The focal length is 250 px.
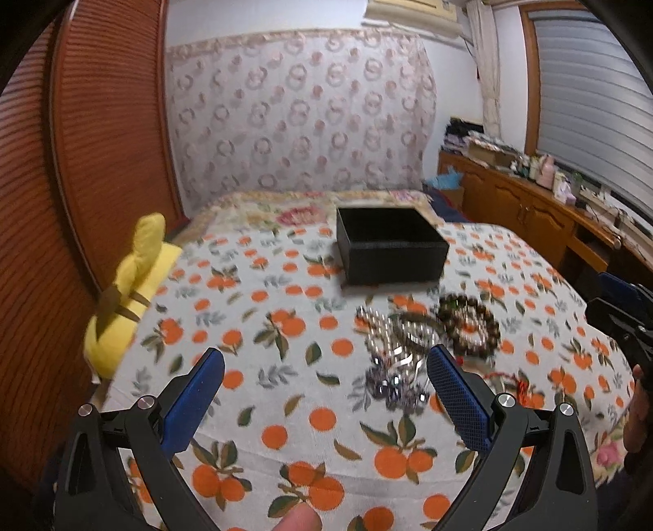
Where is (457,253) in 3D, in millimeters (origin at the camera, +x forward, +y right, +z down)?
(379, 220, -42)

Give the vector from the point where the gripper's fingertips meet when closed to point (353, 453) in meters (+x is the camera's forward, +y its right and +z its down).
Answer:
(0.022, 0.020, 0.095)

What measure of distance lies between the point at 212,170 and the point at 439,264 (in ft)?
7.144

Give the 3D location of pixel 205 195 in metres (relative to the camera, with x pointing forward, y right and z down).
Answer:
(2.020, -1.103, -0.758)

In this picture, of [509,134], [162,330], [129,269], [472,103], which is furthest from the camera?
[472,103]

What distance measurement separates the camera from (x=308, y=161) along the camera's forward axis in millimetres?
2002

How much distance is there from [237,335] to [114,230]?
774mm

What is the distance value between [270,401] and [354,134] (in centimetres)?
218.7

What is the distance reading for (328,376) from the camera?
211mm

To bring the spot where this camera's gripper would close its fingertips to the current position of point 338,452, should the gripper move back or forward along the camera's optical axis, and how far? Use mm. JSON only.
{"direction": "forward", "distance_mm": 23}

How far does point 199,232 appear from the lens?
98.7 cm

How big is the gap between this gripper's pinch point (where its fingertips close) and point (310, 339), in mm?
119

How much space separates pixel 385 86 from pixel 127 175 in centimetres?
201.5

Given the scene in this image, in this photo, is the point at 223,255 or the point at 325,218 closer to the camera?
the point at 223,255

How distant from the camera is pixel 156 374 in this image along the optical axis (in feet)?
0.650

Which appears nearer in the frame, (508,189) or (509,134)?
(508,189)

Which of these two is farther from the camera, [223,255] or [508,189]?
[508,189]

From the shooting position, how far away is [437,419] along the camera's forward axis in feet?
0.556

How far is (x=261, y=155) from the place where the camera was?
1910 mm

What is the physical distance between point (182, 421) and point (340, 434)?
138 mm

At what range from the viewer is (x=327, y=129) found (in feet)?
6.080

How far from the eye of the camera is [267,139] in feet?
6.013

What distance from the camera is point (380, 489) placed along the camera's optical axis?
0.127 m

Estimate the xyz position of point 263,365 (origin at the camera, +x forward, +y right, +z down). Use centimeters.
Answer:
(21.9, -5.8, 8.1)

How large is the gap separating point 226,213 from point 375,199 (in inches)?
32.65

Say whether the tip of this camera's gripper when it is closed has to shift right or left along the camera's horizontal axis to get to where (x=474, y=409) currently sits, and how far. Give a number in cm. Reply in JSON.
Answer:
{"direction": "right", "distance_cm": 4.9}

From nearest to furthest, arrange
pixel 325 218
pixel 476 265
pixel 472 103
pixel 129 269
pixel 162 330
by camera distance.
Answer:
pixel 162 330
pixel 476 265
pixel 129 269
pixel 325 218
pixel 472 103
